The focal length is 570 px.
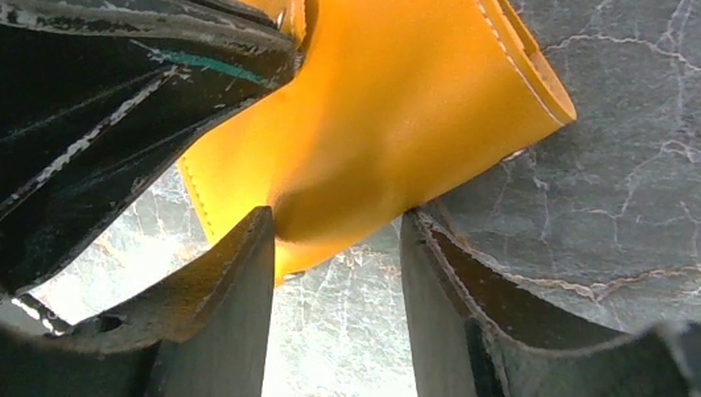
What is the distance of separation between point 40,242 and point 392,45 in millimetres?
83

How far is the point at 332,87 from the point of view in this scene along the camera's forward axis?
13.6 centimetres

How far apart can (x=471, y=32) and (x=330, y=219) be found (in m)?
0.06

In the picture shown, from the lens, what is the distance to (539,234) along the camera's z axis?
137 mm

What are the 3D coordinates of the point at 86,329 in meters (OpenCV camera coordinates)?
(-0.034, 0.017, 0.075)

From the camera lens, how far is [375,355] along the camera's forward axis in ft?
0.56

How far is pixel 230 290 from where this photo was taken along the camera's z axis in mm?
92

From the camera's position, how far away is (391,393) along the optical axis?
170 millimetres

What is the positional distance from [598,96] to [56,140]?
0.11 m

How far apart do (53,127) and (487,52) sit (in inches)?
3.28

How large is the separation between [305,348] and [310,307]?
0.01m

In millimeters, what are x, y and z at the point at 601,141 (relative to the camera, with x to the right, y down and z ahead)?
(55, -13, 125)

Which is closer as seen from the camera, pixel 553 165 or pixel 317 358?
pixel 553 165

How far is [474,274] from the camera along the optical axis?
98mm

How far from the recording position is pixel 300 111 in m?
0.14

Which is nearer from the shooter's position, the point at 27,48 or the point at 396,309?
the point at 27,48

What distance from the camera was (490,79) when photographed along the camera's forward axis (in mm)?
115

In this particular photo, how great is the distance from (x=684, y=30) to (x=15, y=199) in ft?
0.42

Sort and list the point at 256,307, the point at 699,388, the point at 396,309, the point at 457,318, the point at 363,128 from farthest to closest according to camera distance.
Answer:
1. the point at 396,309
2. the point at 363,128
3. the point at 256,307
4. the point at 457,318
5. the point at 699,388

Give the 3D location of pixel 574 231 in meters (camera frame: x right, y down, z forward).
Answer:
(0.051, 0.007, 0.132)

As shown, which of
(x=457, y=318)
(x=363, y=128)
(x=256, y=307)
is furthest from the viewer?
(x=363, y=128)

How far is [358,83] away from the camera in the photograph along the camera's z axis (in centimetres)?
13.2

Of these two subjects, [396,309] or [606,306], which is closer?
[606,306]
